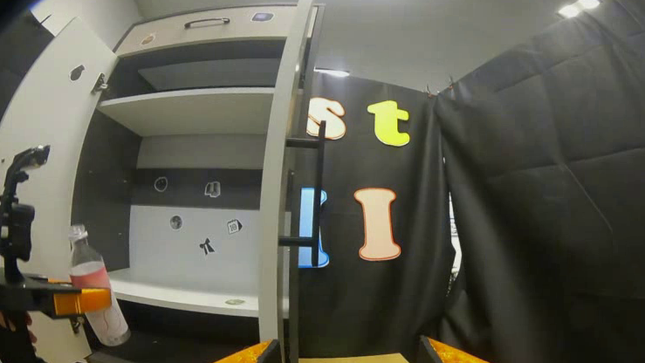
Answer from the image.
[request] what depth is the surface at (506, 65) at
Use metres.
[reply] 0.816 metres
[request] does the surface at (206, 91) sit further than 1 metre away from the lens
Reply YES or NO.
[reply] NO
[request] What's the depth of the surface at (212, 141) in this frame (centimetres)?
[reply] 78.1 centimetres
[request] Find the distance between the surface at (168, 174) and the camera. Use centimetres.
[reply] 73.5 centimetres
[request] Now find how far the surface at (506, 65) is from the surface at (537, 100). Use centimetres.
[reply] 26.1 centimetres
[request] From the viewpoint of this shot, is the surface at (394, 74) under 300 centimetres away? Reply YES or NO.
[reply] YES
